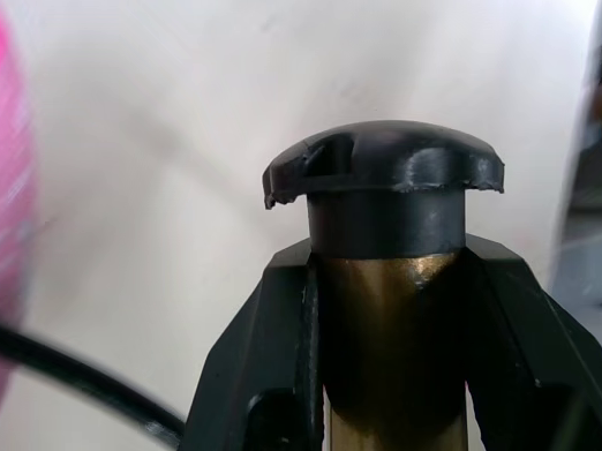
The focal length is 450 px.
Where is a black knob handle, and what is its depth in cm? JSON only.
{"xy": [385, 162], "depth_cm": 6.7}
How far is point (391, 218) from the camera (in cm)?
7.2
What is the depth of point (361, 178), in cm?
6.8
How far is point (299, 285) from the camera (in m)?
0.072
